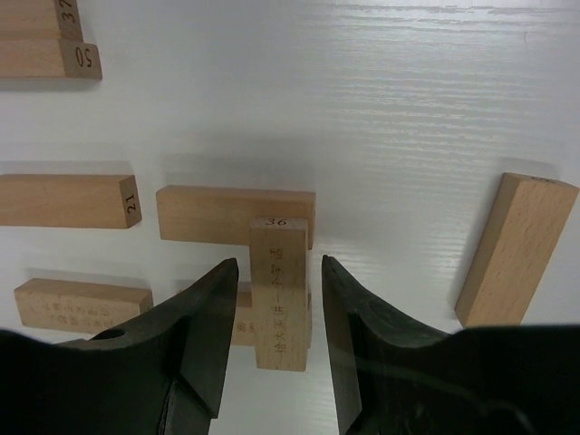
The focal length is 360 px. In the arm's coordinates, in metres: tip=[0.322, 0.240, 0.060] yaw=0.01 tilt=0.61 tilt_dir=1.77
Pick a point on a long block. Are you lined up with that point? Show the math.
Long block: pixel (209, 215)
Spot straight below the gripper: (281, 261)
Offset right in the picture ~ -0.036 m
Offset up in the picture ~ 0.016 m
Picture right, in the arm's axes = (cos(yaw), sin(yaw)) = (cos(0.01), sin(0.01)) = (1.000, 0.010)
Picture up, in the arm's axes = (-sin(yaw), cos(yaw)) = (-0.010, 1.000)
Move = offset right * picture right + offset up * picture up = -0.036 * (1.000, 0.010) + 0.016 * (-0.010, 1.000) = (-0.036, 0.016) m
Goal = tip + move = (0.322, 0.240) + (-0.036, 0.016) = (0.286, 0.256) m
Length of the move = sqrt((-0.036)**2 + 0.016**2) = 0.039 m
Lined up (within 0.02 m)? 0.039 >= 0.02, so no
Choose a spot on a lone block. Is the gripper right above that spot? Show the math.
Lone block: pixel (517, 249)
Spot straight below the gripper: (281, 261)
Offset right in the picture ~ 0.101 m
Offset up in the picture ~ 0.002 m
Picture right, in the arm's axes = (cos(yaw), sin(yaw)) = (cos(0.01), sin(0.01)) = (1.000, 0.010)
Picture up, in the arm's axes = (-sin(yaw), cos(yaw)) = (-0.010, 1.000)
Move = offset right * picture right + offset up * picture up = 0.101 * (1.000, 0.010) + 0.002 * (-0.010, 1.000) = (0.101, 0.003) m
Goal = tip + move = (0.322, 0.240) + (0.101, 0.003) = (0.423, 0.243) m
Length of the move = sqrt(0.101**2 + 0.003**2) = 0.101 m
Lined up (within 0.02 m)? 0.101 >= 0.02, so no
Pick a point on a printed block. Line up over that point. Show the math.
Printed block: pixel (82, 304)
Spot straight below the gripper: (281, 261)
Offset right in the picture ~ -0.114 m
Offset up in the picture ~ -0.037 m
Picture right, in the arm's axes = (cos(yaw), sin(yaw)) = (cos(0.01), sin(0.01)) = (1.000, 0.010)
Picture up, in the arm's axes = (-sin(yaw), cos(yaw)) = (-0.010, 1.000)
Move = offset right * picture right + offset up * picture up = -0.114 * (1.000, 0.010) + (-0.037) * (-0.010, 1.000) = (-0.114, -0.038) m
Goal = tip + move = (0.322, 0.240) + (-0.114, -0.038) = (0.208, 0.202) m
Length of the move = sqrt((-0.114)**2 + (-0.038)**2) = 0.120 m
Lined up before the move (within 0.02 m)? 0.120 >= 0.02, so no
